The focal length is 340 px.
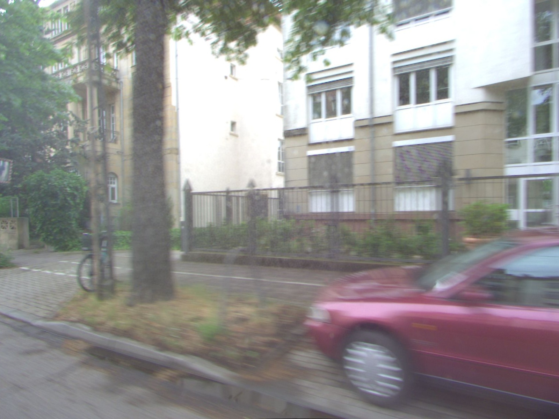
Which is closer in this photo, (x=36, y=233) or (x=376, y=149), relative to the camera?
(x=376, y=149)

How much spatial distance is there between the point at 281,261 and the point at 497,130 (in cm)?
892

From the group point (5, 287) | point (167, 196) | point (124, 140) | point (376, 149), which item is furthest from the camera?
point (124, 140)

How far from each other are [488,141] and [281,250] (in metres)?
8.17

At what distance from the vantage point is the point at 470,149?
1171 centimetres

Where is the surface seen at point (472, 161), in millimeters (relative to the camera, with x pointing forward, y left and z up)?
(11660, -6742, 1607)

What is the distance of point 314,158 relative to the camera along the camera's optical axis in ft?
49.4

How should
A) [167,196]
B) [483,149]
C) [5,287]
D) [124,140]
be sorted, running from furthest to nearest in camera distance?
[124,140] → [483,149] → [5,287] → [167,196]

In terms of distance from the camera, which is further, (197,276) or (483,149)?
(483,149)

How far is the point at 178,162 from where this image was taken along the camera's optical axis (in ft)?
65.5

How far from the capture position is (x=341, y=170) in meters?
14.3

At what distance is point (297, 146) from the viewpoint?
608 inches

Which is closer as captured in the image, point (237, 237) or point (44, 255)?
point (237, 237)

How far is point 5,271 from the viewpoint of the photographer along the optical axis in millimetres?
10106

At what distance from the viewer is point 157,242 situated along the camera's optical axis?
208 inches

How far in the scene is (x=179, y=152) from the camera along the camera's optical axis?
20059 mm

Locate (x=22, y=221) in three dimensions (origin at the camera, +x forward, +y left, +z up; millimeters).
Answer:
(16370, 11756, -532)

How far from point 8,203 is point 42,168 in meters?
3.34

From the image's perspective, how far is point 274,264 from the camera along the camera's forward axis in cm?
891

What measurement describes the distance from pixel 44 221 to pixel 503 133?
17728 millimetres

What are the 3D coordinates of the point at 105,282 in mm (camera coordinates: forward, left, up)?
(7108, 3504, -1417)

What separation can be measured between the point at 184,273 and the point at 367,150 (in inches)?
345

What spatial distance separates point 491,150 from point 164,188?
36.5 feet
